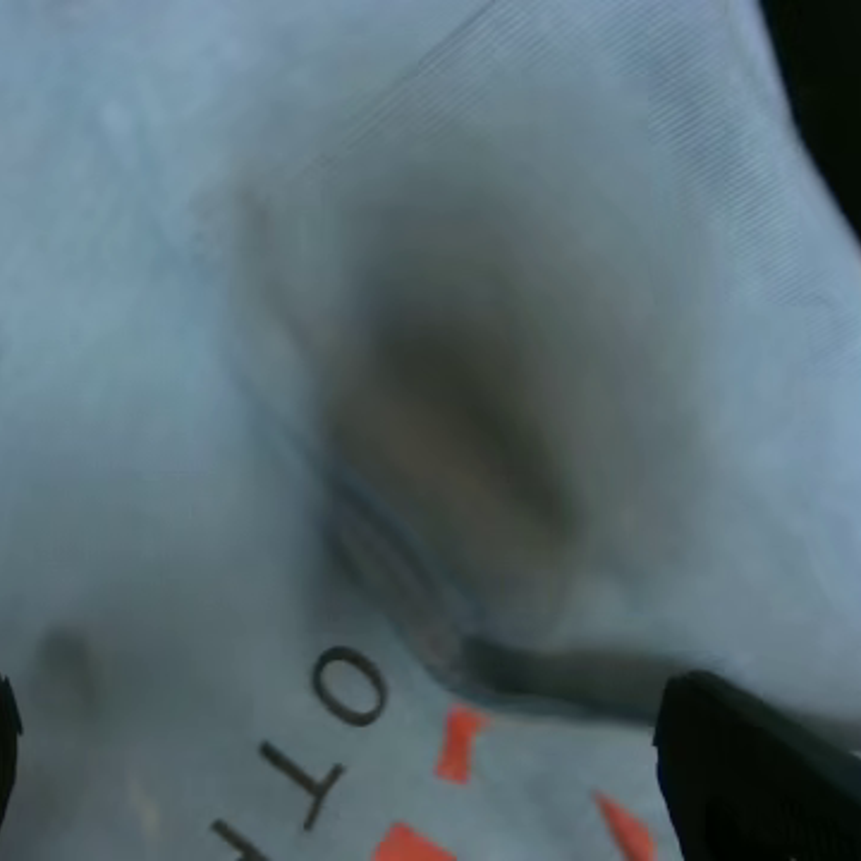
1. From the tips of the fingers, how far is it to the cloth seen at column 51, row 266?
3 in.
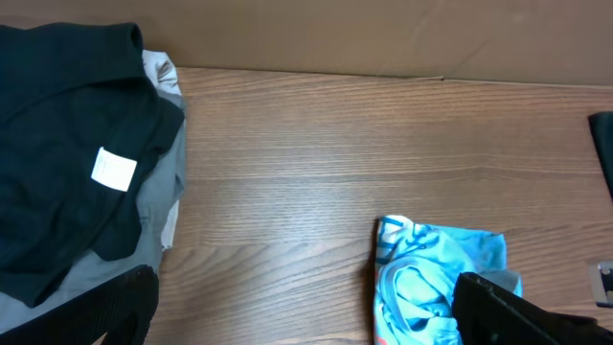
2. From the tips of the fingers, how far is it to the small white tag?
9 in.
